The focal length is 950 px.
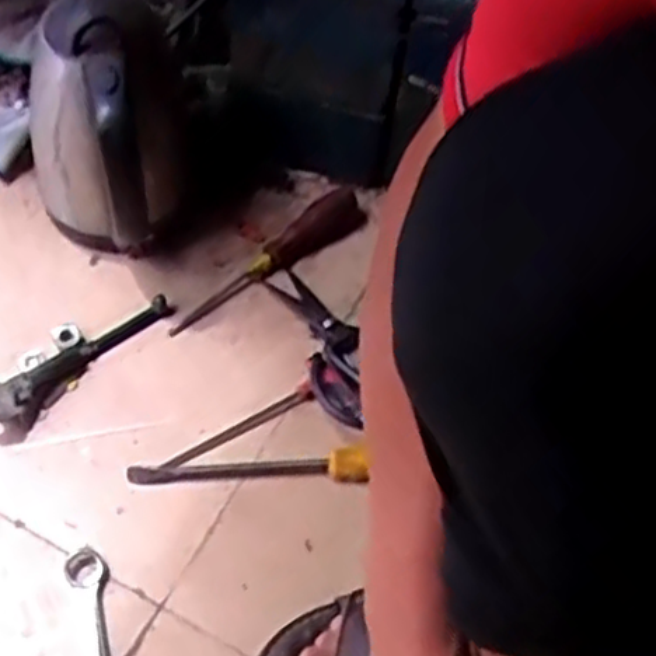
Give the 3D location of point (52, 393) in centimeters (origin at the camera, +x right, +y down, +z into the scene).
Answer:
(-24.2, 5.7, 81.4)

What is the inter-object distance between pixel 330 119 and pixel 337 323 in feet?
0.735

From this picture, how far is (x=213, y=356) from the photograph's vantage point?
872mm

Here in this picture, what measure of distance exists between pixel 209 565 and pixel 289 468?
0.107m

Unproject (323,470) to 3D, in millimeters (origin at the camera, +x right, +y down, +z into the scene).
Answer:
(-5, 120, 797)

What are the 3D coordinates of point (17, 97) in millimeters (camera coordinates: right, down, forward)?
(-341, -252, 1039)

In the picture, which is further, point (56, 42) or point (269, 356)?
point (269, 356)

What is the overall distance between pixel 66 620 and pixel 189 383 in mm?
241

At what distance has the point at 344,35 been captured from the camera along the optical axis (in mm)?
901

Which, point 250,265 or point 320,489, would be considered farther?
point 250,265

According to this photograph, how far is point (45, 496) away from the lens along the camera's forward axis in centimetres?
76.1

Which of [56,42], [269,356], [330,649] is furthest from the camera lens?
[269,356]

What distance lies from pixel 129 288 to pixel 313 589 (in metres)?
0.340

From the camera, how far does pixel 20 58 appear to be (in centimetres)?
108.0

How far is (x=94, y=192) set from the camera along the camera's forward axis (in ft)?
2.779

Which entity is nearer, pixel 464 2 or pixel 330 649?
pixel 330 649

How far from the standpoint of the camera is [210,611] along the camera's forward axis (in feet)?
2.389

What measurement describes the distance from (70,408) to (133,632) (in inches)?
8.30

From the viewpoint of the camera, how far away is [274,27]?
0.896 metres

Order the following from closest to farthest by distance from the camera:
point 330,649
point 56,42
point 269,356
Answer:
point 330,649 → point 56,42 → point 269,356

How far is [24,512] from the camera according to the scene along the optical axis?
0.752 metres

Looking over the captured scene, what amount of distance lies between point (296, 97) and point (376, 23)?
0.114 meters

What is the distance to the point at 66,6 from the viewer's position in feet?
2.685
